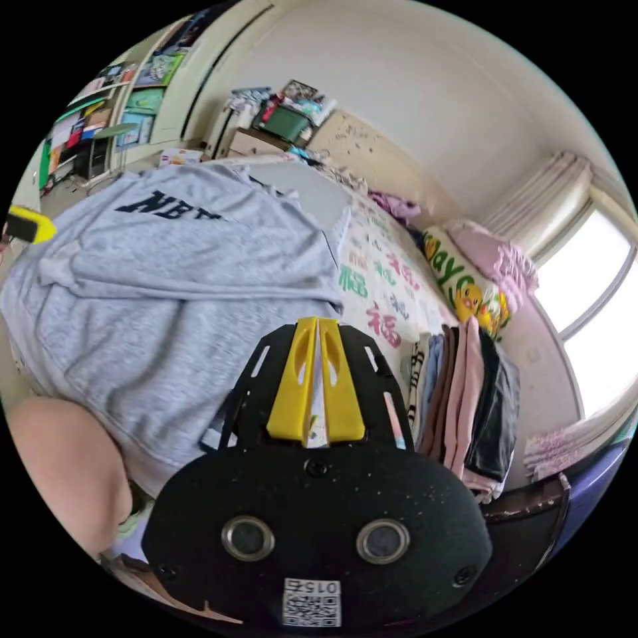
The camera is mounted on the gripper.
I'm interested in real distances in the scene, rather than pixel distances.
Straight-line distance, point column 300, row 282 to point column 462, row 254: 140.9 centimetres.
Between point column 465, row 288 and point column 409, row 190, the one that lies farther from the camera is point column 409, row 190.
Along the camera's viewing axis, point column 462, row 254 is 113.0 centimetres out.
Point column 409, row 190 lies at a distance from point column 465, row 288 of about 150.6 centimetres.
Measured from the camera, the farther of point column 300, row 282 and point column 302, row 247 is point column 302, row 247.
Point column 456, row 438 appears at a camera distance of 28.2 centimetres.
